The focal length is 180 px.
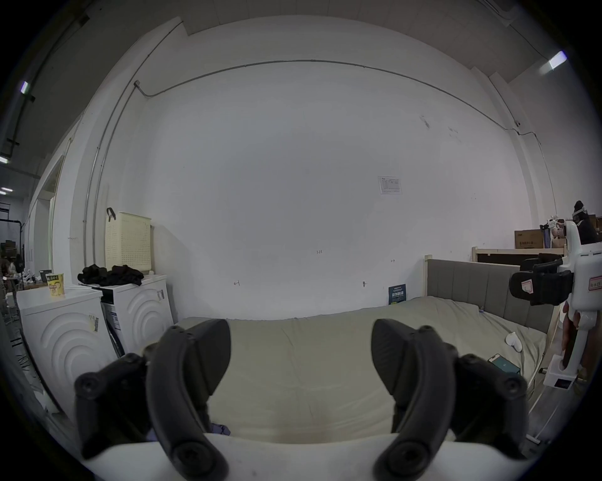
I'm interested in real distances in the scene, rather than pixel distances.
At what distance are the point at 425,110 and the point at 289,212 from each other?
7.088 ft

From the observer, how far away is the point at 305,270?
51.67 inches

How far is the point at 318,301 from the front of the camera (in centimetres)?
130.4

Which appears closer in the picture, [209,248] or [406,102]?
[209,248]

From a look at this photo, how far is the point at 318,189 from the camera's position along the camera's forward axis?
1.343m

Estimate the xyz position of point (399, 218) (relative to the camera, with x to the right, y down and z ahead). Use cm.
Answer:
(83.8, -19.5, 136.6)

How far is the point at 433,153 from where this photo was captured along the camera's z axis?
4.631 ft

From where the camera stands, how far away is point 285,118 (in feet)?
4.454

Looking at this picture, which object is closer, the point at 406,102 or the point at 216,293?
the point at 216,293

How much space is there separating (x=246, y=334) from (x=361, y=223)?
3.727 ft

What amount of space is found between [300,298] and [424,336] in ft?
4.264

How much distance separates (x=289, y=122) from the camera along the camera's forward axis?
135.7 centimetres

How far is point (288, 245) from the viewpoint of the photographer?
1.316 metres

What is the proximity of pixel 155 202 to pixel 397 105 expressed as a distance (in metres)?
2.718

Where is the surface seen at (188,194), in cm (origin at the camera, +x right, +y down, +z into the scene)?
(-96.7, -40.3, 129.7)

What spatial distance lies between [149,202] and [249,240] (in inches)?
44.53

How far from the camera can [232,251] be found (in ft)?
4.254

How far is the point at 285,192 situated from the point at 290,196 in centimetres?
5.1

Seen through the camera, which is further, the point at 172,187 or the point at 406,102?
the point at 406,102

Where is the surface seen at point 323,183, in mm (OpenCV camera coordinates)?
(171, -458, 1346)

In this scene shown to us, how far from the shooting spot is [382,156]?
54.44 inches
